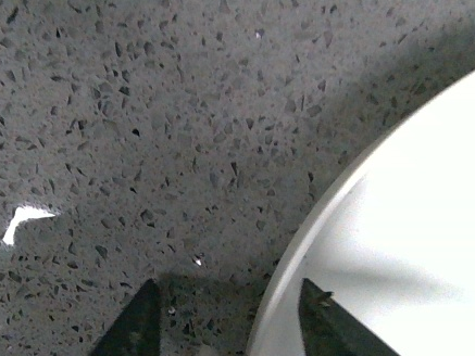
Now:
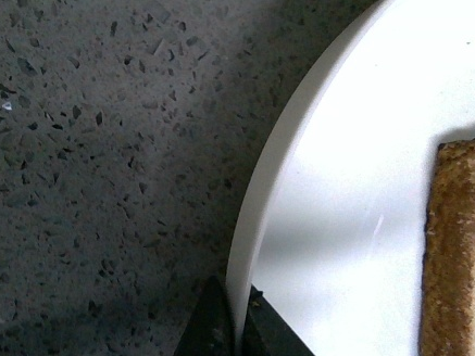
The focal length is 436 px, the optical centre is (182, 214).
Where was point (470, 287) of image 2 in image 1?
out of view
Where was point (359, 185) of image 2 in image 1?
out of view
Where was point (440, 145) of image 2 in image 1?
out of view
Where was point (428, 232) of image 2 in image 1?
out of view
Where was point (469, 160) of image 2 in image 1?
out of view
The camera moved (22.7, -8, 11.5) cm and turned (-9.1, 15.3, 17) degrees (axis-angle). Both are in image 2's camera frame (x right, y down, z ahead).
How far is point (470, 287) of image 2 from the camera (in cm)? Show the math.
Match in image 1: out of view, so can't triangulate
Estimated depth ≈ 11.7 cm
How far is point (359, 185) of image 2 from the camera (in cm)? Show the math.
Match in image 1: out of view, so can't triangulate
Estimated depth ≈ 11.3 cm
